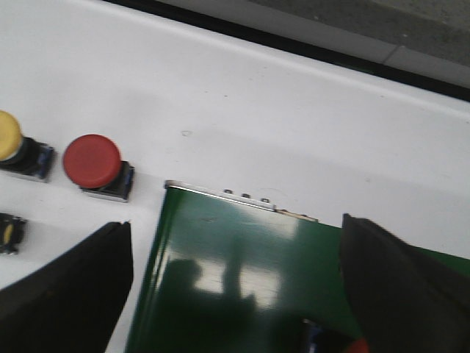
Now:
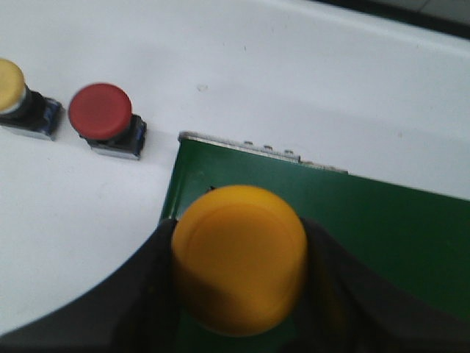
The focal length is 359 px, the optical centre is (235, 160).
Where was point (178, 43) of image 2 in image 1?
[166, 91]
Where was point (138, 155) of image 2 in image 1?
[126, 198]
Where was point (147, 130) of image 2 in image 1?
[135, 173]
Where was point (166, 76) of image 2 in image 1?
[154, 122]
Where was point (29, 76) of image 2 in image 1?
[24, 120]
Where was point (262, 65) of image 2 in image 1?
[243, 113]
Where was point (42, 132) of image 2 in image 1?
[36, 176]
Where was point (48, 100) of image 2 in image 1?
[42, 145]
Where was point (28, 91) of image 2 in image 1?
[24, 139]
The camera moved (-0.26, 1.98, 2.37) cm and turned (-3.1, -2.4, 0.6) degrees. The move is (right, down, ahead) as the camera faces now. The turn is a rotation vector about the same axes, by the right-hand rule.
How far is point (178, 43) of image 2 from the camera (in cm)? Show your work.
In image 1: (166, 91)
Lens distortion: small
With the camera's turn undone = (166, 91) rotated by (3.1, 2.4, -0.6) degrees = (180, 72)
Disparity in y = 72 - 43 = 29 px
Pixels from centre = 72 - 160 = -88 px
Depth = (focal length × move down - pixels from centre × move ahead) / disparity = (359 × 1.98 - (-88) × 2.37) / 29 = (710.82 - (-208.56)) / 29 = 919.38 / 29 = 31.7 cm
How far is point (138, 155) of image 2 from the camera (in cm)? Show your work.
In image 1: (126, 198)
Lens distortion: small
With the camera's turn undone = (126, 198) rotated by (3.1, 2.4, -0.6) degrees = (143, 179)
Disparity in y = 179 - 155 = 24 px
Pixels from centre = 179 - 160 = 19 px
Depth = (focal length × move down - pixels from centre × move ahead) / disparity = (359 × 1.98 - 19 × 2.37) / 24 = (710.82 - 45.03) / 24 = 665.79 / 24 = 27.7 cm
